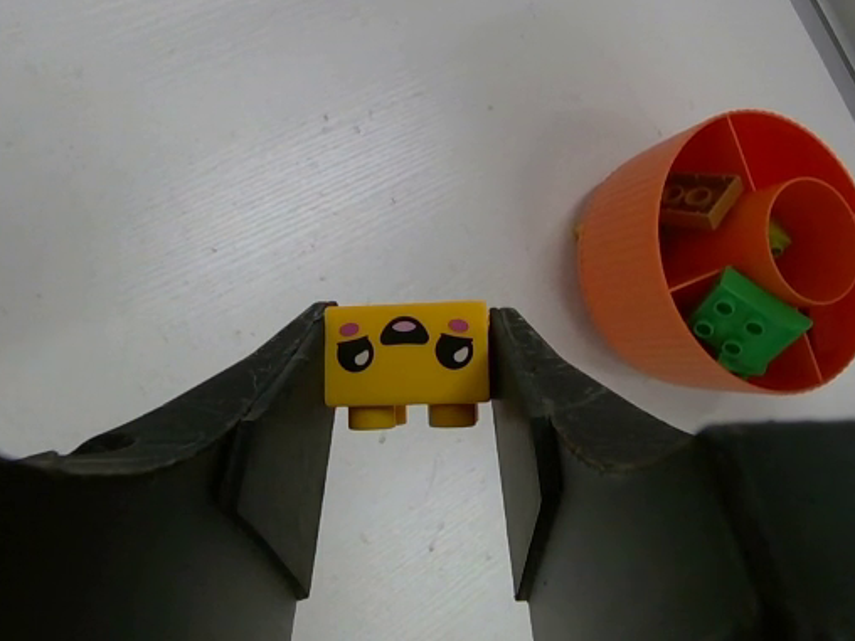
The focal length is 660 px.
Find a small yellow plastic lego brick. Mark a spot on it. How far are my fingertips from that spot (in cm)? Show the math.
Where the fingertips would meet: at (411, 320), depth: about 14.9 cm
Small yellow plastic lego brick: at (396, 355), depth: about 12.7 cm
Ahead = object depth - fingertip depth = 12.7 - 14.9 = -2.2 cm
Right of the fingertips: about -0.2 cm
Down from the fingertips: about 0.4 cm
Distance = sqrt(ahead^2 + right^2 + down^2) = sqrt((-2.2)^2 + (-0.2)^2 + 0.4^2) = 2.2 cm
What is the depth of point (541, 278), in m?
0.395
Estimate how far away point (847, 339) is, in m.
0.348
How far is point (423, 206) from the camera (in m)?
0.377
